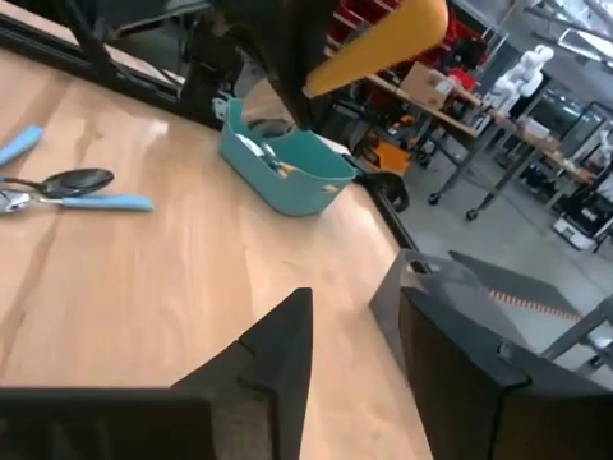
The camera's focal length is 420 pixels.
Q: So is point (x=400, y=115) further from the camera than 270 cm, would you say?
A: Yes
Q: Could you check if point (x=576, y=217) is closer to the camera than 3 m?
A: No
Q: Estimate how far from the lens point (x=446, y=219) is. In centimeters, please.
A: 374.7 cm
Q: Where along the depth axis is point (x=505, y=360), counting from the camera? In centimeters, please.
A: 6.6 cm
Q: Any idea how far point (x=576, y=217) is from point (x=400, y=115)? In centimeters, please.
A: 343.8 cm
